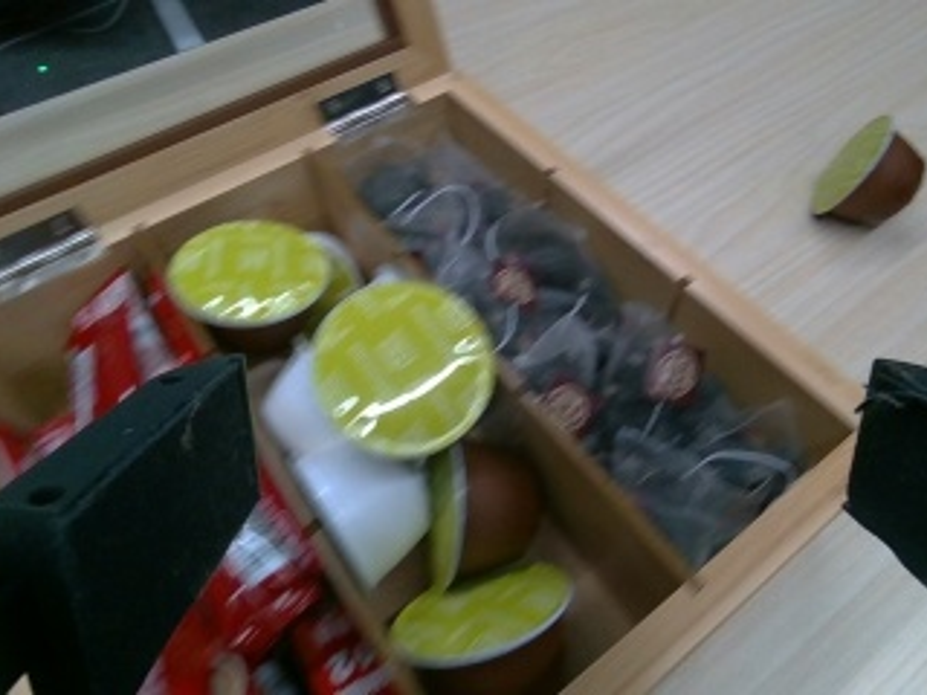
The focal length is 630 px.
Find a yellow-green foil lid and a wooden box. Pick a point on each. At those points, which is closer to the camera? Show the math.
Yellow-green foil lid: at (250, 267), depth ≈ 22.2 cm
Wooden box: at (250, 163), depth ≈ 24.6 cm
Comparison: 22.2 < 24.6
Closer to the camera: yellow-green foil lid
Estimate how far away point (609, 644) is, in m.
0.202
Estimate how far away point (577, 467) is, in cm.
17.6
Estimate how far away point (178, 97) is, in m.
0.399
